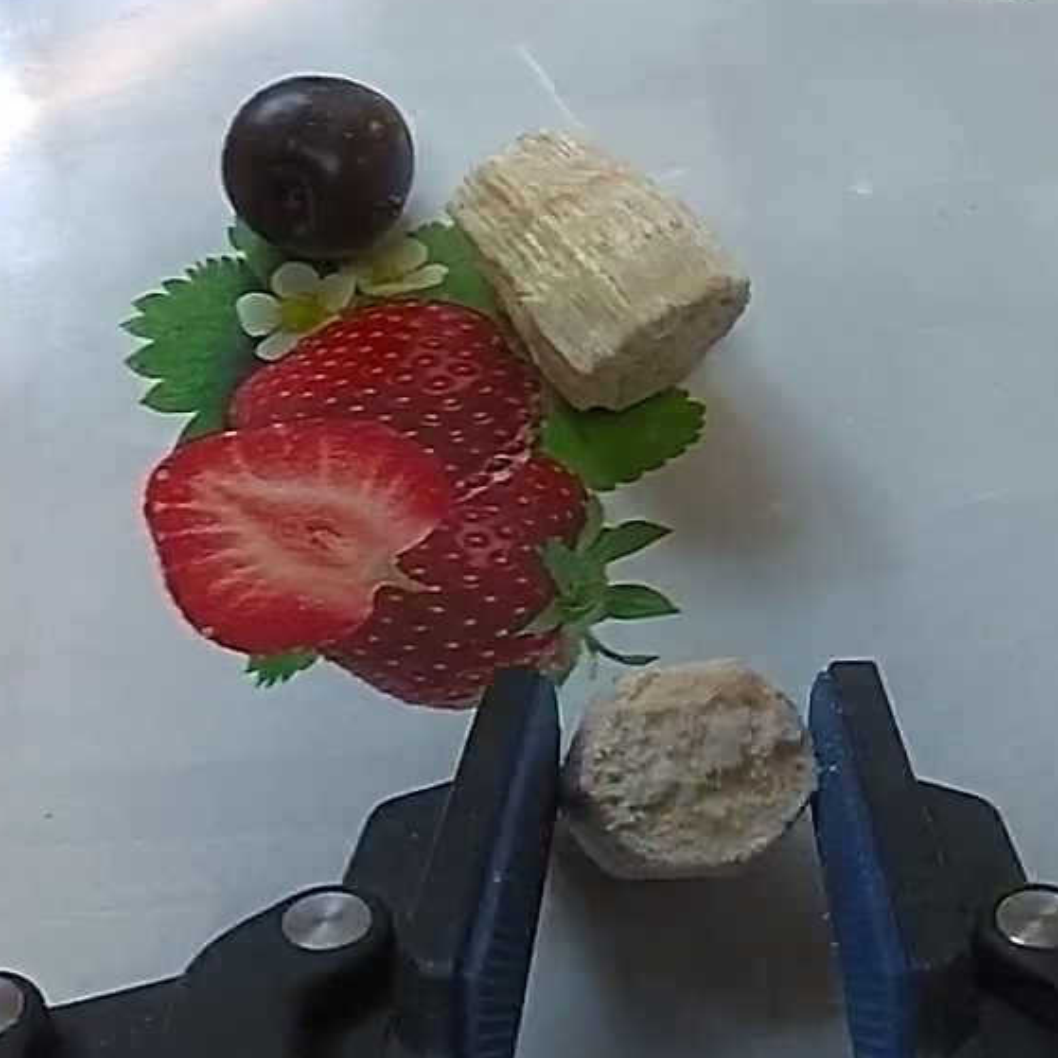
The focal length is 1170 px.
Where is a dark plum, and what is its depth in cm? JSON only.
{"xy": [317, 165], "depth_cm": 15.1}
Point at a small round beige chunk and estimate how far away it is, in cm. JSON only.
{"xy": [691, 790], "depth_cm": 11.3}
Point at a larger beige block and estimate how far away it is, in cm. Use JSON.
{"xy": [600, 269], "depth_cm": 14.2}
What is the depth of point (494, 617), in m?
0.141
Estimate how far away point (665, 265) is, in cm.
14.2
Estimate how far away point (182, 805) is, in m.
0.121
